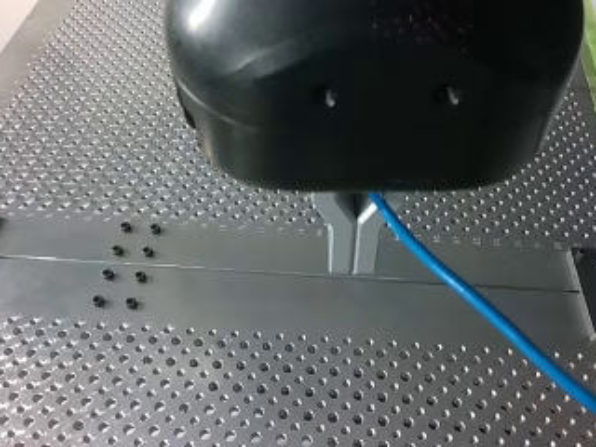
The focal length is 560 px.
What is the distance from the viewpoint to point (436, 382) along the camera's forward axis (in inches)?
18.49

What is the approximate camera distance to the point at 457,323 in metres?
0.507

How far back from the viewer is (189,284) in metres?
0.535

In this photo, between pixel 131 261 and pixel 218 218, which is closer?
pixel 131 261

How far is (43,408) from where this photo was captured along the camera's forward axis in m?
0.456

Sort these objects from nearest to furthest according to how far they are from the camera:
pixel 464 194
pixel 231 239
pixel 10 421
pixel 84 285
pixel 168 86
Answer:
pixel 10 421 → pixel 84 285 → pixel 231 239 → pixel 464 194 → pixel 168 86

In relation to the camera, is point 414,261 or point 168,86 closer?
point 414,261

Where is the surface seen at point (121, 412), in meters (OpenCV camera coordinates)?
(-0.141, 0.151, 0.453)

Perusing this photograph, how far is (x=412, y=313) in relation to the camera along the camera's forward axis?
514 millimetres

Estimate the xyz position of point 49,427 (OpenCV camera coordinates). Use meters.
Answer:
(-0.195, 0.160, 0.445)

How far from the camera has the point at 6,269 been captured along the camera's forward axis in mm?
547

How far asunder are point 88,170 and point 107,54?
22.8 centimetres

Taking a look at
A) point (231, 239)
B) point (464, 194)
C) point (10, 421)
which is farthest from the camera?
point (464, 194)

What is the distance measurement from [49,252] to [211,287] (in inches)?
6.60

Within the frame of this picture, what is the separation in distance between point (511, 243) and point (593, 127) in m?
0.231

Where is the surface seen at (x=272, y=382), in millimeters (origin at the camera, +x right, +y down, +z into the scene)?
(-21, 133, 469)

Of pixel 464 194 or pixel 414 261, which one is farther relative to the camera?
pixel 464 194

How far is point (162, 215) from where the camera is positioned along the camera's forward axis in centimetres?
59.4

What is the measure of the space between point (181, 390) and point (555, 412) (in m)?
0.305

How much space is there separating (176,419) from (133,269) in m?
0.162

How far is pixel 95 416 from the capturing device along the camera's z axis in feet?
1.478

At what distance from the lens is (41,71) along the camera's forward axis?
2.500 ft

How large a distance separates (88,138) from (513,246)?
489mm
